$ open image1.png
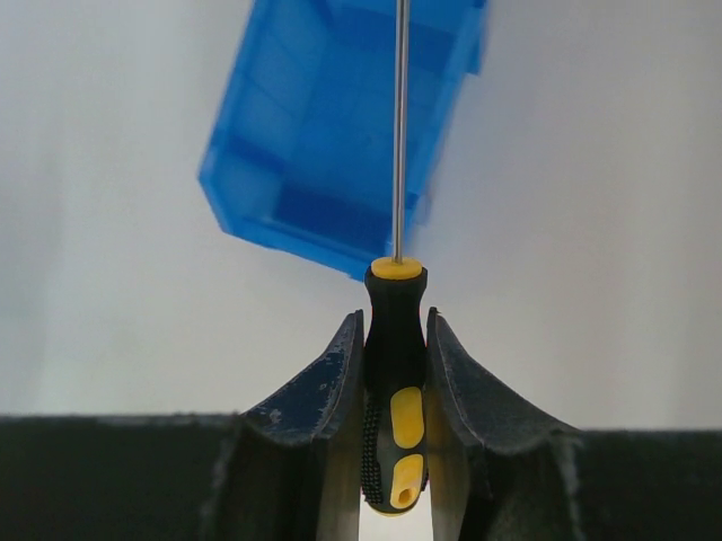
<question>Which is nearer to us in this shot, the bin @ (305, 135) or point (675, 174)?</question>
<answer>point (675, 174)</answer>
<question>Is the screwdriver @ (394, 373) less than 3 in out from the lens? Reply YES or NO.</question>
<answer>NO</answer>
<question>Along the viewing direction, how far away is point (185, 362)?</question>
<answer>about 19 in</answer>
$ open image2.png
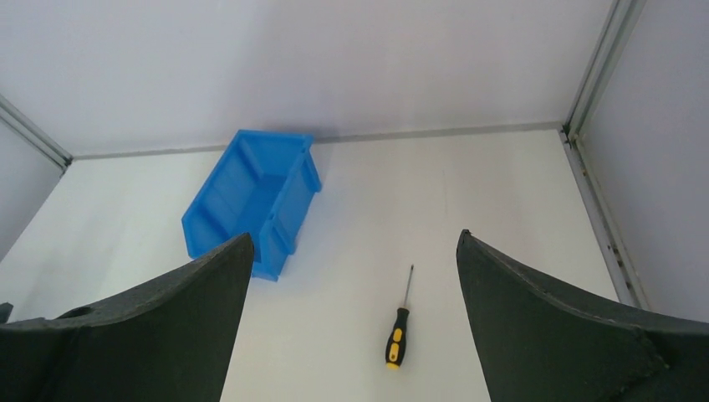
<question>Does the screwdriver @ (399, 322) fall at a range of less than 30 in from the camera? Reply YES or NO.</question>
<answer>YES</answer>
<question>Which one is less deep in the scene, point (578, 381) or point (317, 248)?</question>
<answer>point (578, 381)</answer>
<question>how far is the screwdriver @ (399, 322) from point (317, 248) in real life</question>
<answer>about 8 in</answer>
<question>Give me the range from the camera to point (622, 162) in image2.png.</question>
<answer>about 22 in</answer>
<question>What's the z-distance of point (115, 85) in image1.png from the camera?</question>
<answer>about 19 in</answer>
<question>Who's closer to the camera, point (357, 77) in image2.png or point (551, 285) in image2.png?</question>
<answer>point (551, 285) in image2.png</answer>
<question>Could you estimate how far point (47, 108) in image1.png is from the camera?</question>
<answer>about 20 in</answer>
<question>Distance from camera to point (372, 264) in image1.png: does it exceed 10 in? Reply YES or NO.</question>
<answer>NO</answer>
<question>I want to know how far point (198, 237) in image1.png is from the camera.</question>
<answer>about 18 in</answer>
